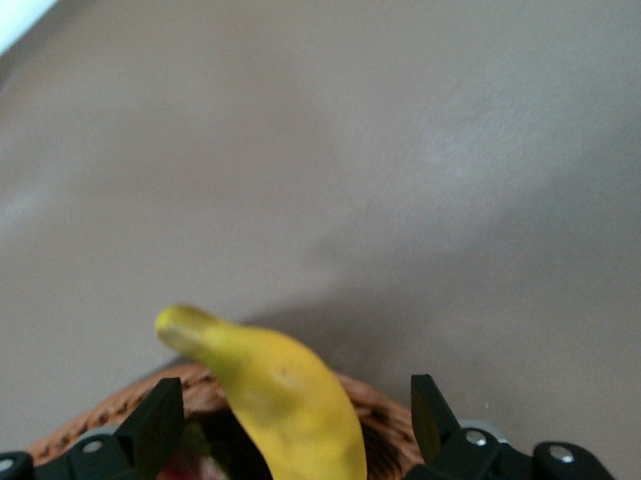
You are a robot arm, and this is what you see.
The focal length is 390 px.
the point at <361, 292> z distance from camera ... 24.2 cm.
the point at <431, 344> camera depth ... 23.5 cm.
distance camera to the point at <420, 441> ... 13.5 cm.
real distance the point at <431, 344> to the point at <470, 167> ... 11.1 cm.
camera range to the point at <470, 167> ... 23.7 cm.
Euclidean the point at <135, 191>–the point at <361, 292> ... 16.7 cm.
